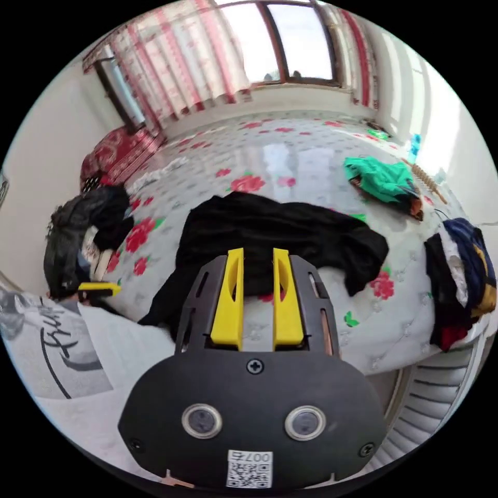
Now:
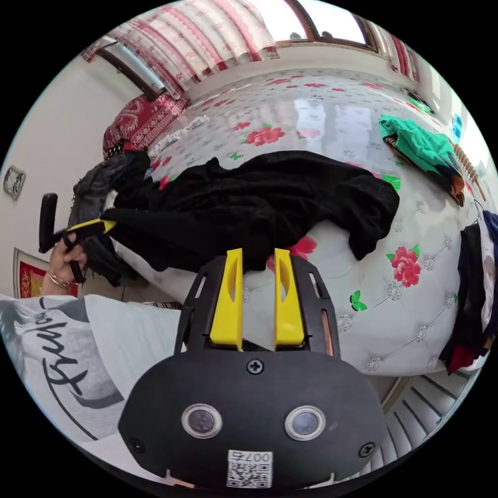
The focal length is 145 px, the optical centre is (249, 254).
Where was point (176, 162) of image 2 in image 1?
[159, 203]
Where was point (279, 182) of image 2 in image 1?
[270, 231]
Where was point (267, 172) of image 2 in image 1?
[257, 221]
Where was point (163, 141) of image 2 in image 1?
[141, 179]
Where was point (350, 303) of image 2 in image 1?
[345, 322]
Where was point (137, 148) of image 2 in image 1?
[114, 183]
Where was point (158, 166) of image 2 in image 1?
[139, 205]
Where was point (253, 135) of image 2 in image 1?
[236, 182]
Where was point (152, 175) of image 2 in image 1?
[133, 214]
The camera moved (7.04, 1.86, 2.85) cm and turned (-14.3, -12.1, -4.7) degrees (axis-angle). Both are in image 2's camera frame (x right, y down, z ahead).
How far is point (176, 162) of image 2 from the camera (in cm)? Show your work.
In image 1: (159, 203)
Lens distortion: too large to triangulate
Estimated depth ≈ 58.3 cm
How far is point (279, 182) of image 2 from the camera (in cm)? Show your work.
In image 1: (270, 231)
Lens distortion: too large to triangulate
Estimated depth ≈ 29.8 cm
